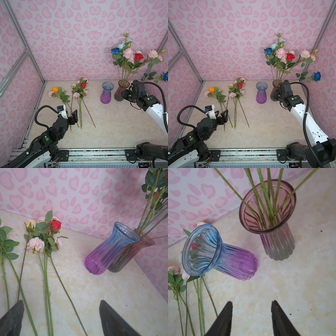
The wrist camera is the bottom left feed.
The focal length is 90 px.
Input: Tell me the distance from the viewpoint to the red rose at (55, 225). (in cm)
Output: 41.8 centimetres
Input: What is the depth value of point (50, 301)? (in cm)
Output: 28.6 centimetres
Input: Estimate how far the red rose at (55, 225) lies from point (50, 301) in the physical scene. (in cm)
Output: 29.7 centimetres
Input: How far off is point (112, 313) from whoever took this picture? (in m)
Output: 0.081 metres
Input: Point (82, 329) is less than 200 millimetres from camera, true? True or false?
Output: false
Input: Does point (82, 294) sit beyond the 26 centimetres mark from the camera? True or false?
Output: true
